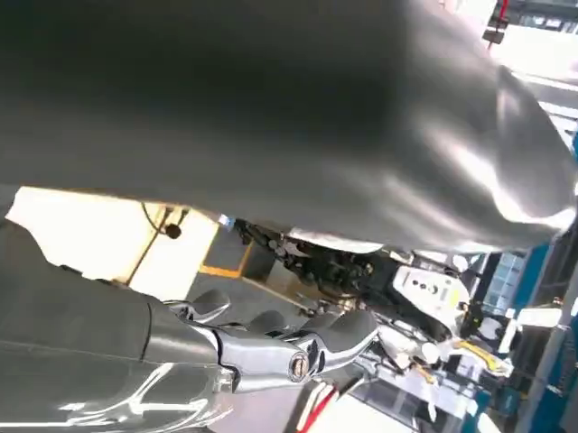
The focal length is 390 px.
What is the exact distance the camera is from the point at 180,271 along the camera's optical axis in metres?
0.686

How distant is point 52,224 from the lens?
42.3cm

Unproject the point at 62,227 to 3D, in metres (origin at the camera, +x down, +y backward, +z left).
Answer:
(0.013, -0.438, 0.261)

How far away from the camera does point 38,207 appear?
15.79 inches

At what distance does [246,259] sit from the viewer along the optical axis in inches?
110.43

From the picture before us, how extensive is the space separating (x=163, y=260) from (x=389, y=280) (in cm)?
157.9

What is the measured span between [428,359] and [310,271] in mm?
736

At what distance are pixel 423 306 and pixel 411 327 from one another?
131 millimetres

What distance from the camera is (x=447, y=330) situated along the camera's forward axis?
1909mm

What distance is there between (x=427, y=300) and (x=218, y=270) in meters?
1.244

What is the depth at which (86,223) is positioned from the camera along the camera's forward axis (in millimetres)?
466

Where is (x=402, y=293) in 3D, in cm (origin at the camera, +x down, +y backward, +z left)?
(38.8, -198.2, -56.6)

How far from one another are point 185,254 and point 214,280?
1833mm

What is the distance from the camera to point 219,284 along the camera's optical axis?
252.2cm

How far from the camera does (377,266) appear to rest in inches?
81.99

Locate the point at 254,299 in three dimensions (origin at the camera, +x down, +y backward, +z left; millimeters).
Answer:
(664, -3097, 279)

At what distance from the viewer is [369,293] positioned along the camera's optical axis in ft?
6.862
